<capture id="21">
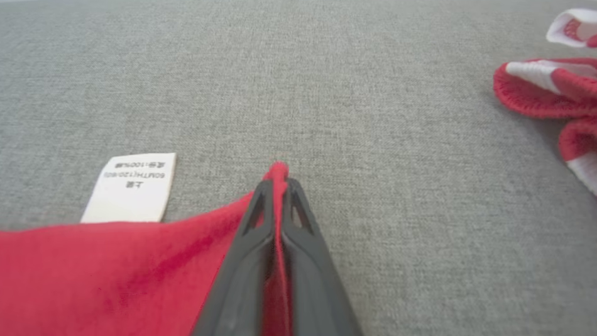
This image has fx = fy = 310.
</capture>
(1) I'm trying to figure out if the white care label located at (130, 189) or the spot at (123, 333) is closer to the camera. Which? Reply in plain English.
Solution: Depth-wise, of the white care label located at (130, 189) and the spot at (123, 333), the nearer is the spot at (123, 333).
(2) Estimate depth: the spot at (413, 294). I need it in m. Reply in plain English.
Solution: The spot at (413, 294) is at a depth of 0.093 m.
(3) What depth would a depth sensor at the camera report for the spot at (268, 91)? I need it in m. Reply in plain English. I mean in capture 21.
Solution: The image puts the spot at (268, 91) at a depth of 0.152 m.
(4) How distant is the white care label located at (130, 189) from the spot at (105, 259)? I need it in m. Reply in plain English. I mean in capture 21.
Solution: A straight line from the spot at (105, 259) to the white care label located at (130, 189) would be 0.030 m long.
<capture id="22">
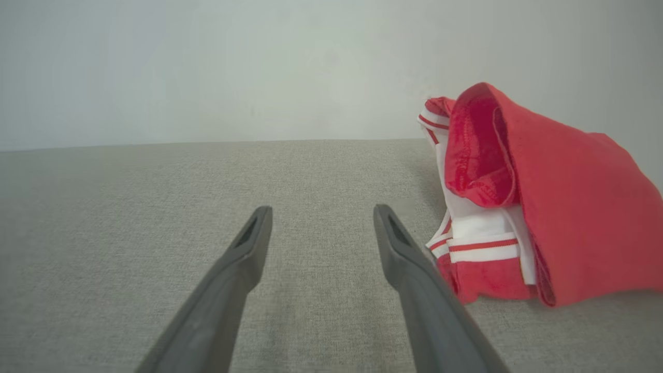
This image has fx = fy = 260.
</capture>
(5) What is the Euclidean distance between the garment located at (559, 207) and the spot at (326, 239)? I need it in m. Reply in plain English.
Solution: A straight line from the garment located at (559, 207) to the spot at (326, 239) would be 0.164 m long.
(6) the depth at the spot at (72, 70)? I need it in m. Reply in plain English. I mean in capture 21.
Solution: The spot at (72, 70) lies at roughly 0.167 m from the camera.
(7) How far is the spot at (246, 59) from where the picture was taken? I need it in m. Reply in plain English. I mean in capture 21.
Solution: The spot at (246, 59) sits 0.170 m from the camera.
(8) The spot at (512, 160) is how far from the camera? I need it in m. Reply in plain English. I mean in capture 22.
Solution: The estimated depth of the spot at (512, 160) from the camera is 0.165 m.
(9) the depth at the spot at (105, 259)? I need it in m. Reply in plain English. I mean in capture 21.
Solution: The camera's distance to the spot at (105, 259) comes out to 0.093 m.
